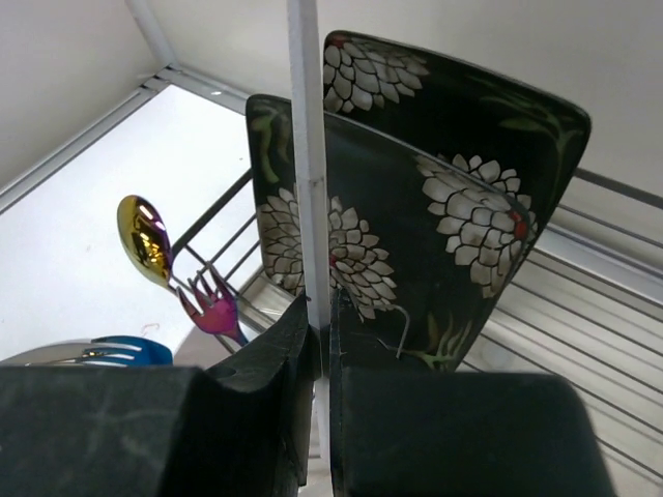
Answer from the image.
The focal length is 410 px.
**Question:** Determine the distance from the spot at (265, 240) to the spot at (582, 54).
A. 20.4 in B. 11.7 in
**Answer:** B

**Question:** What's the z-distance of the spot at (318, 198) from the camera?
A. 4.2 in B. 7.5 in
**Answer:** A

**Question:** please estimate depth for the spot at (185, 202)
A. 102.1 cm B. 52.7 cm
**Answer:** B

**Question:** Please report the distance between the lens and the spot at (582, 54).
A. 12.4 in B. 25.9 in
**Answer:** A

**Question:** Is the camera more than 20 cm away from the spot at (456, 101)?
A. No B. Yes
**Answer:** B

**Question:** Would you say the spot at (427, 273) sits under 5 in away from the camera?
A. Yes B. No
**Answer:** B

